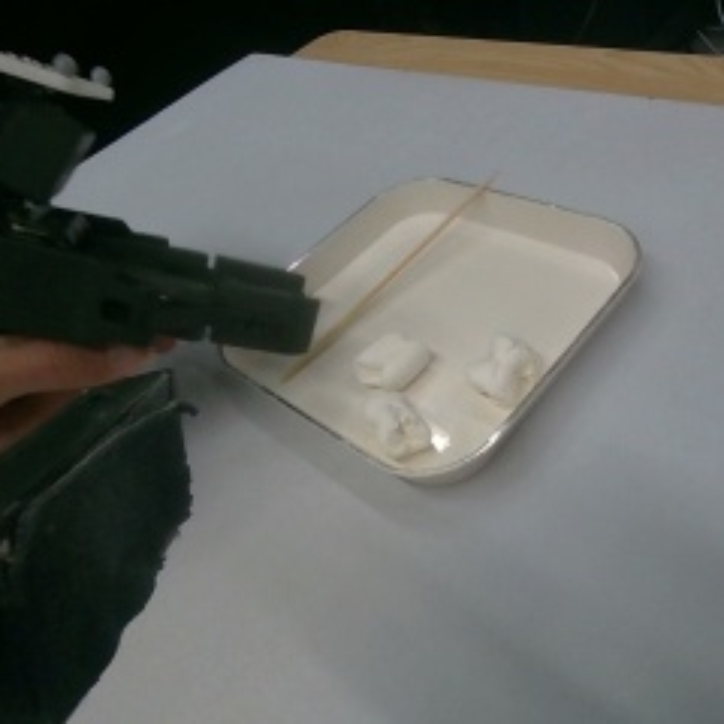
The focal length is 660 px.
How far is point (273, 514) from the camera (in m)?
0.248
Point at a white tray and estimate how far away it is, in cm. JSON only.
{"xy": [526, 273], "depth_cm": 30.3}
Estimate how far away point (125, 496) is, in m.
0.073
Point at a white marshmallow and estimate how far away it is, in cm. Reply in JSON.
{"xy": [399, 426], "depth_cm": 24.5}
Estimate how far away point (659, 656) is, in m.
0.182
